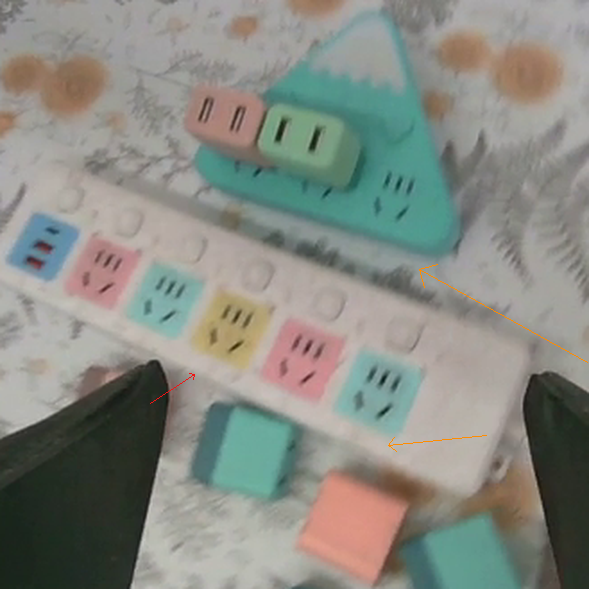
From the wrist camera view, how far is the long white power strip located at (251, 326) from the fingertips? Approx. 8.6 inches.
